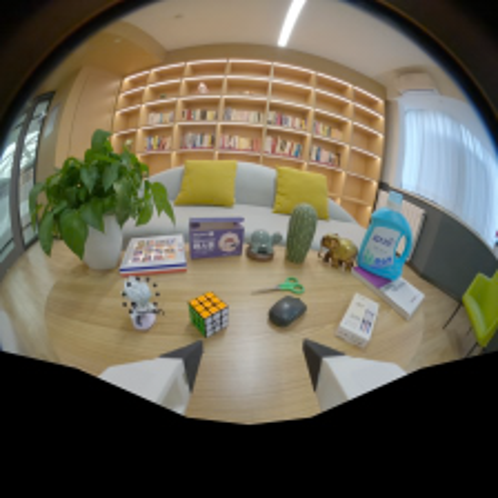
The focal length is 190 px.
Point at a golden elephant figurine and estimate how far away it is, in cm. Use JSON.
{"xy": [336, 252], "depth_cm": 57.0}
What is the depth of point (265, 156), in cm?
235.0
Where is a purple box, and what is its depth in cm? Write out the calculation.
Location: (216, 238)
Edges: (189, 239), (242, 236)
Apparent size = √((242 − 189)² + (239 − 236)²) = 53 px
True size ≈ 15.5 cm
Depth = focal length × true size / apparent size = 190 × 15.5 / 53 = 55.6 cm
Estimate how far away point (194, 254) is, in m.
0.550
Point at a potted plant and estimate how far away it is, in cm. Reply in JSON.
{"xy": [94, 201], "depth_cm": 31.0}
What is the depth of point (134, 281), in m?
0.315
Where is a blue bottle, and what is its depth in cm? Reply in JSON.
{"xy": [385, 245], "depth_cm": 49.4}
